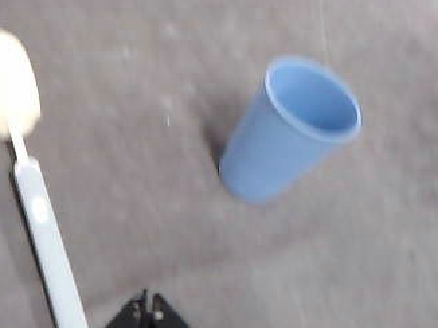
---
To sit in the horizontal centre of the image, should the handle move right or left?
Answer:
right
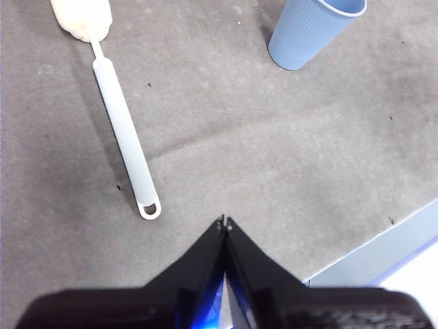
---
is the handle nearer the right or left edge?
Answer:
left
